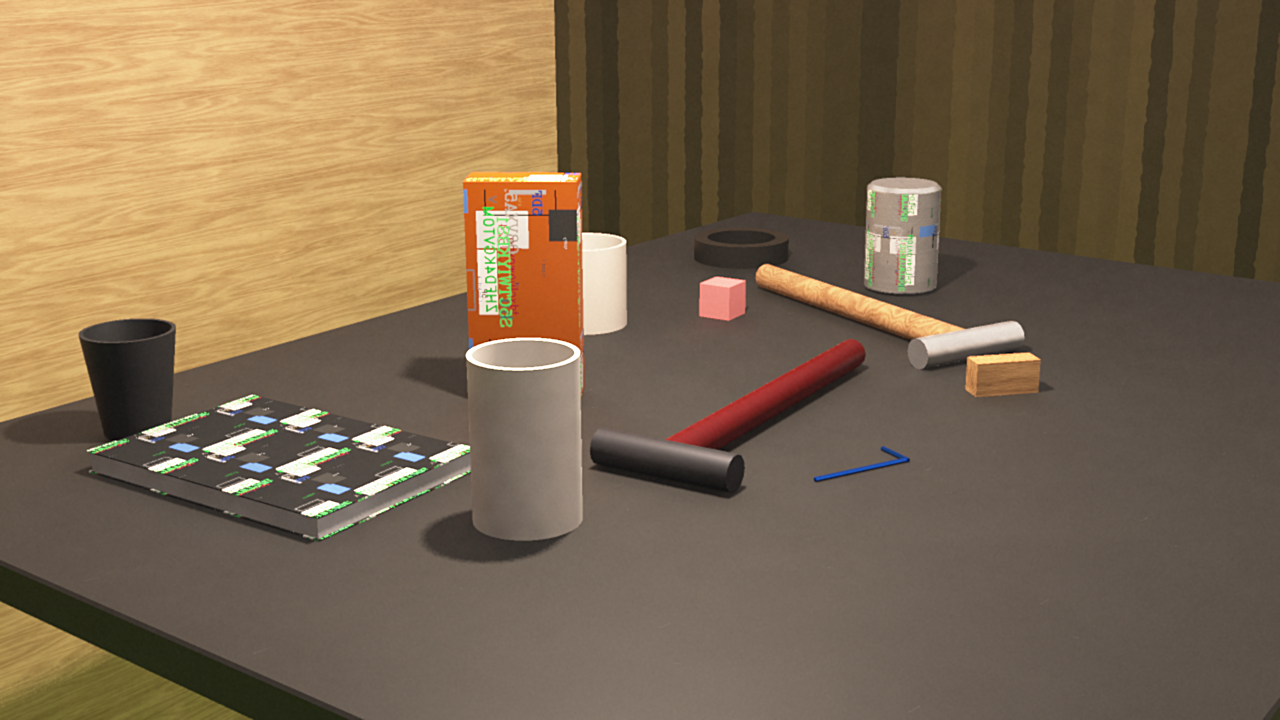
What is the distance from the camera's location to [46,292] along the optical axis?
1.62 m

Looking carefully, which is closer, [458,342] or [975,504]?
[975,504]

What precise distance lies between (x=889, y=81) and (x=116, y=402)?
11.616 feet

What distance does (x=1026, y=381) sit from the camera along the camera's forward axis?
127.6 cm

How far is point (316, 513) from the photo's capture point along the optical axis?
3.264 ft

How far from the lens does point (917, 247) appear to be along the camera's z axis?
1.57 m

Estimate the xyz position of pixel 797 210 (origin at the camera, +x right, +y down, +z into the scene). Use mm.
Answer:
(463, -440, 4621)

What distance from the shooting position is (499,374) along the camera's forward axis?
3.161 feet

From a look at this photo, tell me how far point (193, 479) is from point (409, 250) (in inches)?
39.09

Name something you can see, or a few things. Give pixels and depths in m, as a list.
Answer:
- can (902, 236): 1.570 m
- box (524, 258): 1.235 m

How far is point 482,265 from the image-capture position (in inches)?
48.74

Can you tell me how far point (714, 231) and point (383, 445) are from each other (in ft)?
2.47

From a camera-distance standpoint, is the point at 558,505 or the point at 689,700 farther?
the point at 558,505

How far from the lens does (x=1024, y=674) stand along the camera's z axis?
0.82 metres

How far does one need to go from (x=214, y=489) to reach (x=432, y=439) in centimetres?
16.2

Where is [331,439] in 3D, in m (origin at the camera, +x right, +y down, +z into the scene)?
(-0.222, 0.057, 1.131)

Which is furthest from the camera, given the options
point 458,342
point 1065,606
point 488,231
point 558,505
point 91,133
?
point 91,133

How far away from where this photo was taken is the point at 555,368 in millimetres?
968
